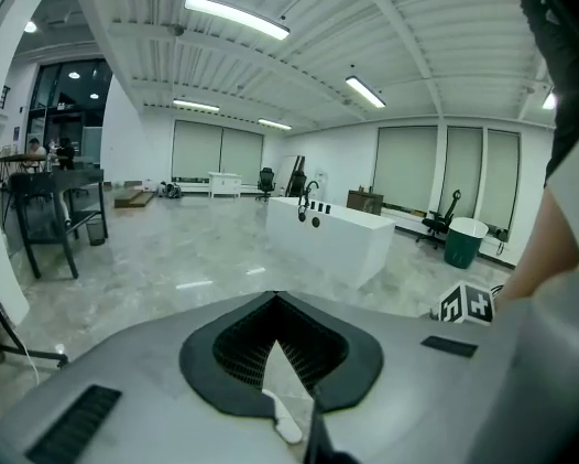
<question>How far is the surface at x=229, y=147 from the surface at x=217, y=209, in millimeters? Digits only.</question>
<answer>3004</answer>
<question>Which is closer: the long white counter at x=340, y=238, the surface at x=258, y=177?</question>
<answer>long white counter at x=340, y=238</answer>
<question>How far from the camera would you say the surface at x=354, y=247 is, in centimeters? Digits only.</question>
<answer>142.5</answer>
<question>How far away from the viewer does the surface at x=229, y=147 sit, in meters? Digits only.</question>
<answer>5.089</answer>
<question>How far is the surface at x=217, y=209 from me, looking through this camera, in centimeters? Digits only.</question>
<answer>346.9</answer>
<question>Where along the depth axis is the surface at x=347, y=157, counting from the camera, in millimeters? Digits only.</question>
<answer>4562</answer>
